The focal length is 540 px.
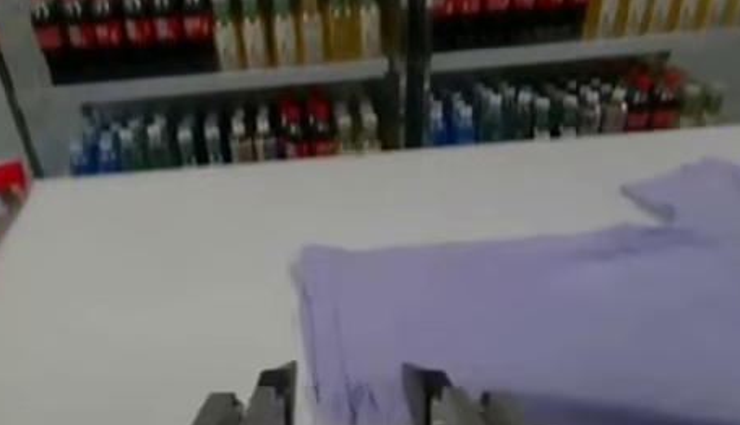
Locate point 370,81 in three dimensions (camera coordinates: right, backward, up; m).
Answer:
(-0.003, -1.627, 0.384)

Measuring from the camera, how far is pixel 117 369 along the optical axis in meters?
0.361

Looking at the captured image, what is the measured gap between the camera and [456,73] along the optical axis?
1.698 meters

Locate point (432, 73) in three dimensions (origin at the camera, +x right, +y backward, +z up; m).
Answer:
(0.184, -1.690, 0.418)

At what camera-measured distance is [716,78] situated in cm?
169.7

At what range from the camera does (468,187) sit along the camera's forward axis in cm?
59.9

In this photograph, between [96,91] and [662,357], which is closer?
[662,357]

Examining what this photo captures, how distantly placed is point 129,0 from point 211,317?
1.126 m

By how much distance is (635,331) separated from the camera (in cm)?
39.1

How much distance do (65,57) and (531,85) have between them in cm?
130.4

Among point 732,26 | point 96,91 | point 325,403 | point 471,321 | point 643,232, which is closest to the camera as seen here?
point 325,403

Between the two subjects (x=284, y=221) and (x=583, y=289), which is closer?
(x=583, y=289)

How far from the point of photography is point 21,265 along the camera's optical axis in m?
0.473

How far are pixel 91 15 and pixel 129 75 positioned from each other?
0.155 meters

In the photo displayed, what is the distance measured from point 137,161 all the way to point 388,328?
1212mm

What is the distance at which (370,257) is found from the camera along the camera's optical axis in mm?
482

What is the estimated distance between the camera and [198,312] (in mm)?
415

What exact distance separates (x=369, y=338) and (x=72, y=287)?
0.268 meters

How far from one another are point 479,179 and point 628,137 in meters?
0.232

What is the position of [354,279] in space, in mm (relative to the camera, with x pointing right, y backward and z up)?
(-14, -453, -58)

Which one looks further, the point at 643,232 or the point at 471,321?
the point at 643,232

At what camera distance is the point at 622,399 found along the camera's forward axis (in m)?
0.338

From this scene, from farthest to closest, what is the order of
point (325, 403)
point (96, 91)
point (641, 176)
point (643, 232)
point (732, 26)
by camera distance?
point (732, 26), point (96, 91), point (641, 176), point (643, 232), point (325, 403)
